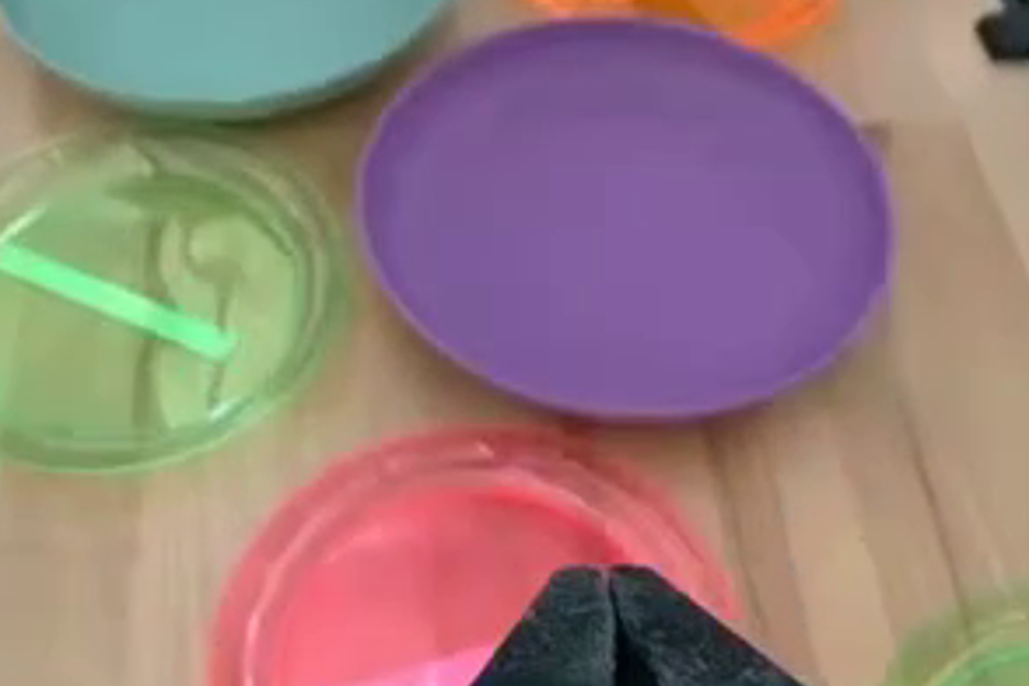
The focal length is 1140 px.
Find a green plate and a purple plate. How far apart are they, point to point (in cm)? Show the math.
Green plate: at (124, 281), depth: about 41.1 cm
Purple plate: at (621, 187), depth: about 43.9 cm
Difference across the image: about 18.7 cm
Depth difference = 43.9 - 41.1 = 2.8 cm
Total distance = sqrt(difference across the image^2 + depth difference^2) = sqrt(18.7^2 + 2.8^2) = 18.9 cm
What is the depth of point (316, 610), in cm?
34.4
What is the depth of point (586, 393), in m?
0.38
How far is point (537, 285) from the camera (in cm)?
41.2
